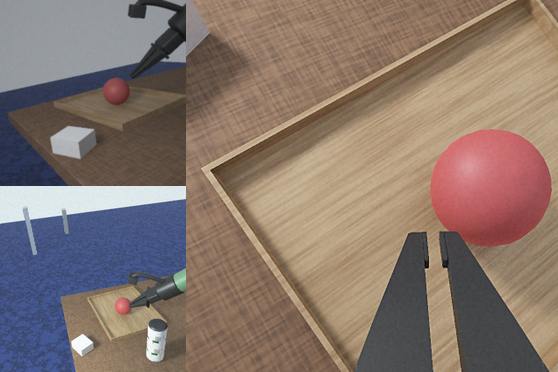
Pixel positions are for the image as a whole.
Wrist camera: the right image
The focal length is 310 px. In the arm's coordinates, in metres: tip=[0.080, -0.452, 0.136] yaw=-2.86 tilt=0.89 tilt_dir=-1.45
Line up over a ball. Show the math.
Ball: at (491, 187)
Where the gripper would land if it went straight down: (402, 246)
Error right in the image ~ 0.032 m
Error up in the image ~ 0.023 m
Image right, in the arm's axes = (cos(yaw), sin(yaw)) = (cos(-2.86), sin(-2.86)) = (-0.961, -0.278)
Image up, in the arm's axes = (-sin(yaw), cos(yaw)) = (0.278, -0.961)
Move = error right * image right + error up * image up = 0.032 * (-0.961, -0.278) + 0.023 * (0.278, -0.961) = (-0.024, -0.031) m
New position = tip + move = (0.080, -0.452) + (-0.024, -0.031) = (0.056, -0.483) m
Distance to move = sqrt((-0.024)**2 + (-0.031)**2) = 0.039 m
Lined up to begin with (within 0.02 m)? 0.039 >= 0.02, so no
